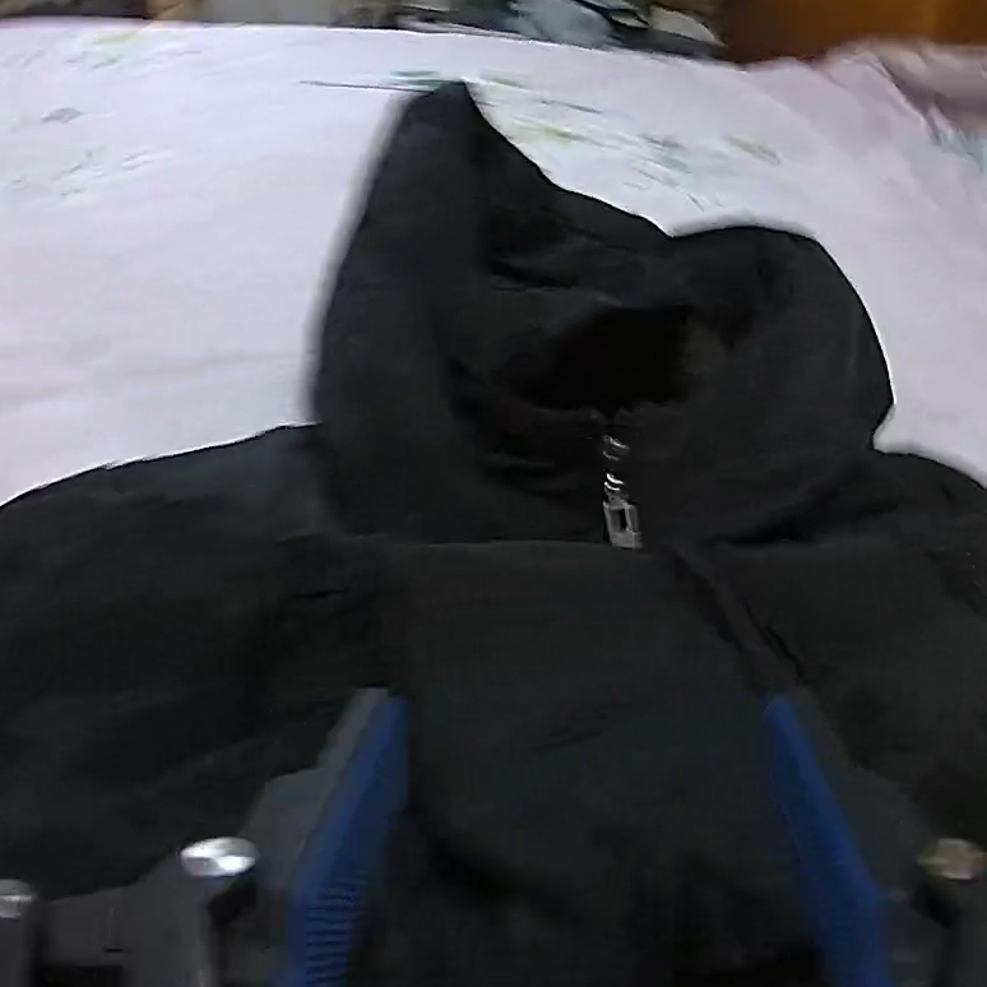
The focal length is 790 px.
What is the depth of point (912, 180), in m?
0.80
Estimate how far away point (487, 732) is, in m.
0.18
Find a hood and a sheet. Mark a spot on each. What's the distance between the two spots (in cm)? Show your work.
Hood: pixel (524, 344), depth ≈ 27.9 cm
Sheet: pixel (50, 253), depth ≈ 35.5 cm
Gap across the image ≈ 29.2 cm
Depth gap = 35.5 - 27.9 = 7.6 cm
Total distance = sqrt(gap across the image^2 + depth gap^2) = sqrt(29.2^2 + 7.6^2) = 30.2 cm
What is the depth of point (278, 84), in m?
0.64
